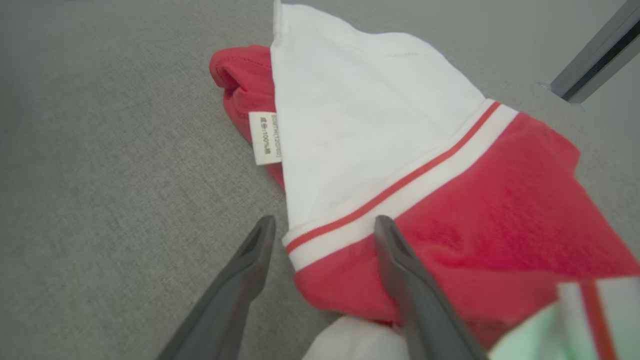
If I'm looking through this camera, how far away is pixel (291, 111)? A rough figure will do.
115mm
If I'm looking through this camera, how far away is pixel (521, 24)? A rough figure will do.
434mm
If I'm looking through this camera, how far away is pixel (537, 173)? A rough figure will do.
111mm
If I'm looking through this camera, how far away is pixel (215, 269)? A rough figure will do.
112mm
